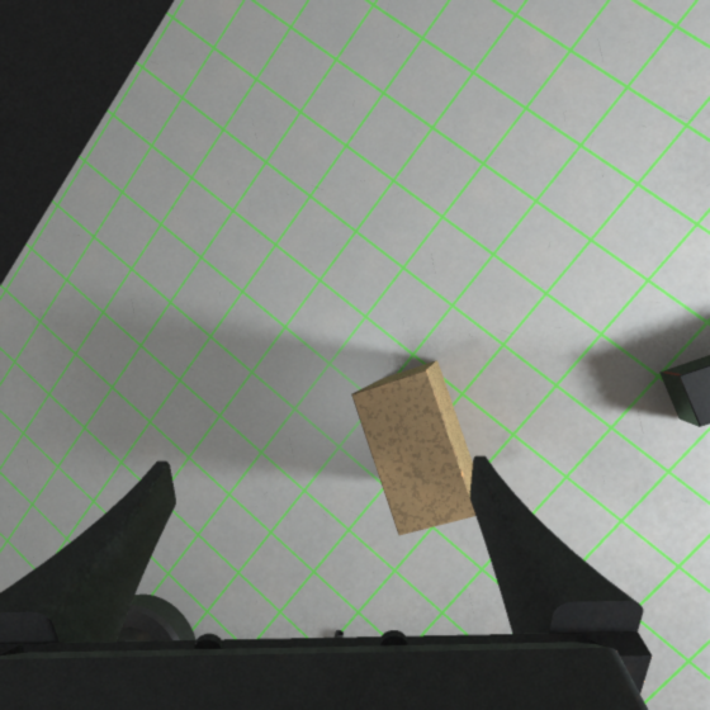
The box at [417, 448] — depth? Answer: Looks like 26.0 centimeters.
